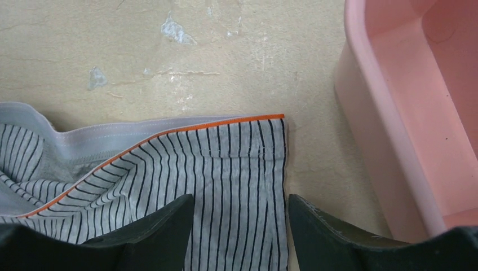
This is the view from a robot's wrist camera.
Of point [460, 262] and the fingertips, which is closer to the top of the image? The fingertips.
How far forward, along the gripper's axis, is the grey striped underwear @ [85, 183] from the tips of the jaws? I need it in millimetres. 14 millimetres.
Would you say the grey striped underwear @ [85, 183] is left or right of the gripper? Left.
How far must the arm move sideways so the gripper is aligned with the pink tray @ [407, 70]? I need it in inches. 3.9 inches to the right.
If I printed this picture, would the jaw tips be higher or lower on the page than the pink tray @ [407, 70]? Lower.
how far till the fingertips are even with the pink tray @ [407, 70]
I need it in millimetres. 45 millimetres.
